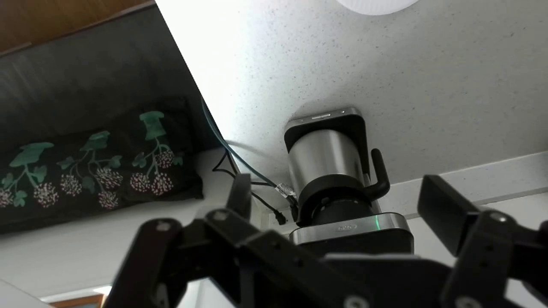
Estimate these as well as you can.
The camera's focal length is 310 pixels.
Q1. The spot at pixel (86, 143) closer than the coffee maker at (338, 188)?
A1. no

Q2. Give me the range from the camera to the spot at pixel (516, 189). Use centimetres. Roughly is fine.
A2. 70 cm

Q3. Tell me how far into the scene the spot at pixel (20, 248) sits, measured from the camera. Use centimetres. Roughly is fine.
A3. 114 cm

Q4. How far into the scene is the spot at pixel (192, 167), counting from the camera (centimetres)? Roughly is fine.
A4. 109 cm

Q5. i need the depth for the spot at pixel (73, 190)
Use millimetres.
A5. 1038 mm

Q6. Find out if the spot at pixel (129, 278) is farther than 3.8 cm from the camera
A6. yes

